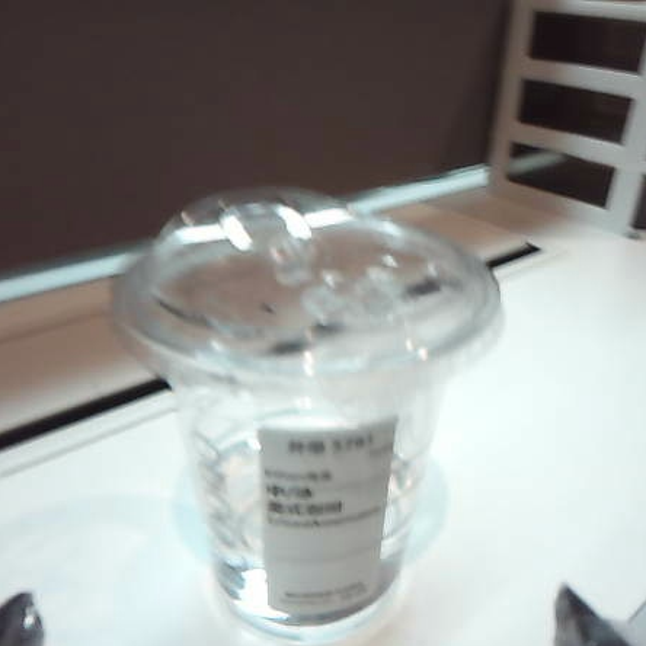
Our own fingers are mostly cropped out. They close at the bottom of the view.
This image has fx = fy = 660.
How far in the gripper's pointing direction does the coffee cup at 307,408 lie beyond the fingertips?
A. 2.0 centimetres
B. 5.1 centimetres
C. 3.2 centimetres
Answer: B.
